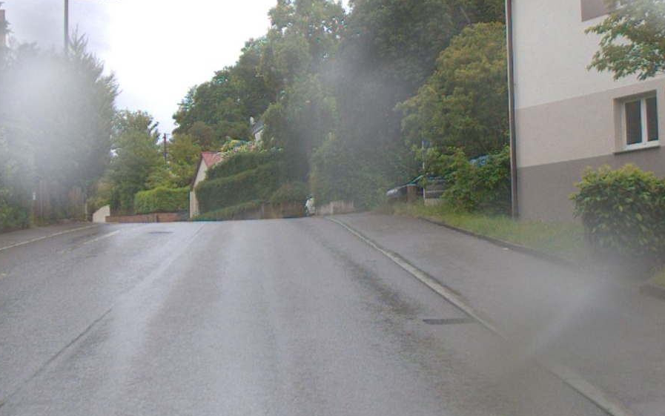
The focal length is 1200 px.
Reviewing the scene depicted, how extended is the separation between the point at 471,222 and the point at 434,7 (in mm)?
16236

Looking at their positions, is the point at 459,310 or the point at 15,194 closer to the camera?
the point at 459,310

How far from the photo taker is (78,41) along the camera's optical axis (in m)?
41.4

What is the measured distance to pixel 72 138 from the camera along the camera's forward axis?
39.7 m

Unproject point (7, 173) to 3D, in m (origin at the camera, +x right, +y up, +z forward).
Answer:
(-8.42, 0.84, 30.88)

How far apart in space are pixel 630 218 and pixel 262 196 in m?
61.6

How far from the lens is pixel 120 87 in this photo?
43256 mm

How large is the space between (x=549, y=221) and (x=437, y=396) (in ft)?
48.4

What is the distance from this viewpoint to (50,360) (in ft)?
32.3

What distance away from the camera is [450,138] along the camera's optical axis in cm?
3439

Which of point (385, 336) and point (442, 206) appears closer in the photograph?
point (385, 336)

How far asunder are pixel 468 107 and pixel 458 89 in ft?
7.40

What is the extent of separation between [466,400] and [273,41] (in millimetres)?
67864

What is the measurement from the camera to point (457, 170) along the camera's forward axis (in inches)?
1361

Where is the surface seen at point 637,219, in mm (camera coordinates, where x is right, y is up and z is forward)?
(3976, -136, 15679)

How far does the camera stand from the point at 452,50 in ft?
120

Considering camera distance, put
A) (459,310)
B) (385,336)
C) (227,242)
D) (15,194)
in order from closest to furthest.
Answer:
(385,336) → (459,310) → (227,242) → (15,194)

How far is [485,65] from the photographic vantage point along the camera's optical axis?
3398 cm

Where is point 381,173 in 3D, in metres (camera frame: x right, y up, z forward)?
(2.36, 1.62, 58.14)

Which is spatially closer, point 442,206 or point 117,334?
point 117,334

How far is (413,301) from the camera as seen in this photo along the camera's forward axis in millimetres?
13978

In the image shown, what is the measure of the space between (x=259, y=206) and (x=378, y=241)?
167 ft

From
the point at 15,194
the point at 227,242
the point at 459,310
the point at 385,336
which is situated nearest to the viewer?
the point at 385,336
